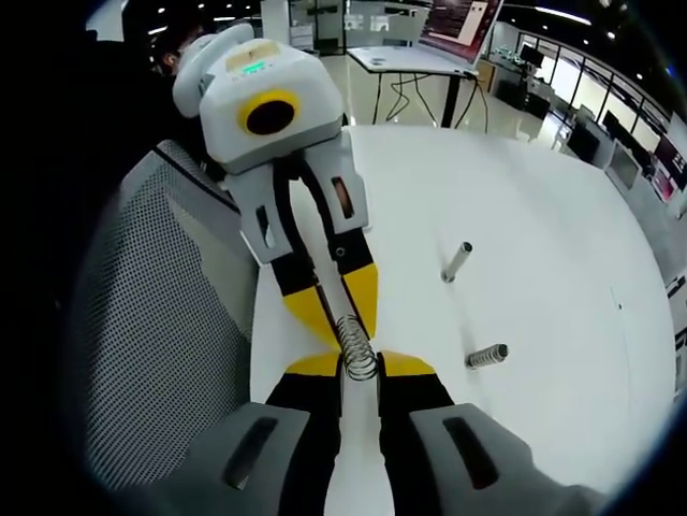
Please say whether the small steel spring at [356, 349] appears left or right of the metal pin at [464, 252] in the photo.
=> left
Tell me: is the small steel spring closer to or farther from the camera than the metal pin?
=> closer
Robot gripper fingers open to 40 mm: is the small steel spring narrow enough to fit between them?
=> Yes.
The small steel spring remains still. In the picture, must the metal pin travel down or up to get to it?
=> down
